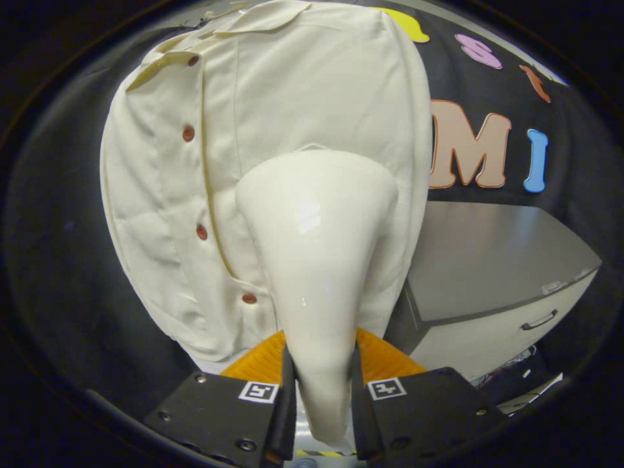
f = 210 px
**Question:** Give the depth of pixel <480, 197> relative to the camera. Measure in m.
**Answer:** 0.449 metres

**Question:** Between pixel <416, 118> and pixel <268, 114>, what's the distance? Measure in m.
**Answer:** 0.110 metres

**Question:** Which is closer to the camera if you compare pixel <216, 309> and pixel <268, 114>?
**Answer:** pixel <268, 114>

**Question:** does pixel <241, 252> sit closer to the lens than pixel <264, 329> does
(yes/no)
**Answer:** yes

**Question:** please estimate depth for pixel <416, 118>
Measure in m.
**Answer:** 0.119 metres

